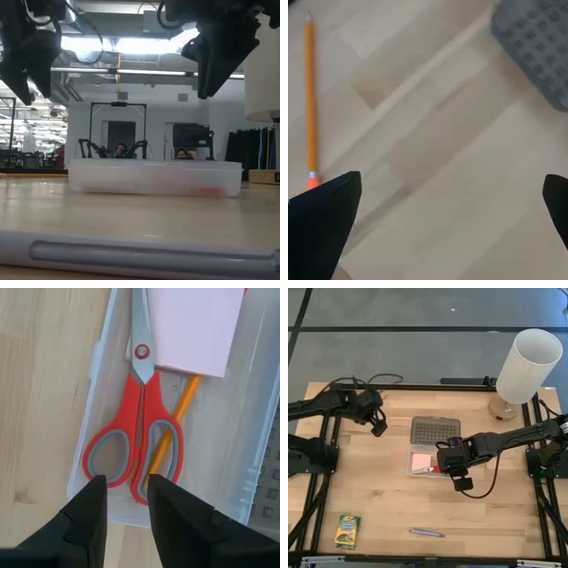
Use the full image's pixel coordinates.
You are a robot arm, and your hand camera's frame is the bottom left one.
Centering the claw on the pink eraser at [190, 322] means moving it 2.3 inches to the right and 2.6 inches up.
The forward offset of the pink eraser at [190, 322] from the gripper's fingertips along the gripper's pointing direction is 5.4 inches.
